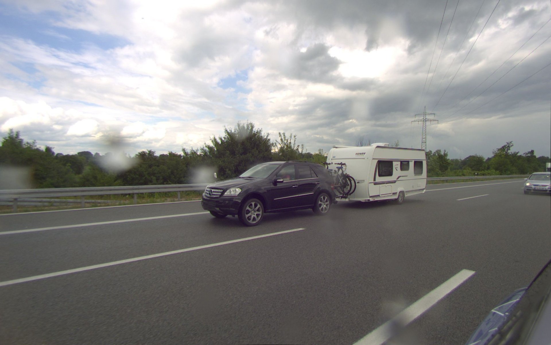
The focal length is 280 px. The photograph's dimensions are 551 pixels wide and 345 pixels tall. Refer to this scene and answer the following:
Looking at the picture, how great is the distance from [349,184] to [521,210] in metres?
6.39

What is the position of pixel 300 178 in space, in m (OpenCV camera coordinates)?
(0.92, 0.29, 8.99)

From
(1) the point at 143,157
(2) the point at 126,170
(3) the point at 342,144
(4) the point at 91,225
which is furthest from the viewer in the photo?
(1) the point at 143,157

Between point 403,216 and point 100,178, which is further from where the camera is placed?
point 100,178

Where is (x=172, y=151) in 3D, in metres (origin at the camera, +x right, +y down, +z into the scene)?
(-7.74, -1.31, 22.07)

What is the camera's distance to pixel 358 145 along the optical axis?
558 inches

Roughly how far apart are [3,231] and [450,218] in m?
12.0

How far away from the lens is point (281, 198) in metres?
8.15

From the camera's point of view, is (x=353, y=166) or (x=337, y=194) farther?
(x=353, y=166)

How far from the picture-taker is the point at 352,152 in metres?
12.2

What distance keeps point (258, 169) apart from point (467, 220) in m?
6.51

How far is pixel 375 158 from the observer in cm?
1130

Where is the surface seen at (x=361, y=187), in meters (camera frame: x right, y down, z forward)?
(3.54, 0.71, 11.31)

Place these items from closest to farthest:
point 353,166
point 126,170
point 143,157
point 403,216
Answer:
point 403,216 < point 353,166 < point 126,170 < point 143,157

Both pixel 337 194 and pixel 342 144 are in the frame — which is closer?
pixel 337 194

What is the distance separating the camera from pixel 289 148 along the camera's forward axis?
26064 millimetres

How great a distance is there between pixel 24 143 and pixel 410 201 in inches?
858

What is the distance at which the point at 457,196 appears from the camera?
53.9ft

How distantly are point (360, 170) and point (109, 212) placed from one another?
9.36 meters

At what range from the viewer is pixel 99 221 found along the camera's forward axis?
7.93 metres

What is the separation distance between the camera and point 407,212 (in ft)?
33.0

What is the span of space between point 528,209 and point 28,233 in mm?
15887

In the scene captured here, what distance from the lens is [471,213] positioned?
9710 mm
